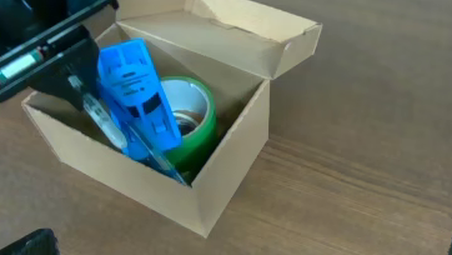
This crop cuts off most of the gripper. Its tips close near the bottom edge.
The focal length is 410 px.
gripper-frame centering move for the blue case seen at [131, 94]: 119 millimetres left, 80 millimetres down
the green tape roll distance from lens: 432 millimetres
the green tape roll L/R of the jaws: left
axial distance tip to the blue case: 275 millimetres
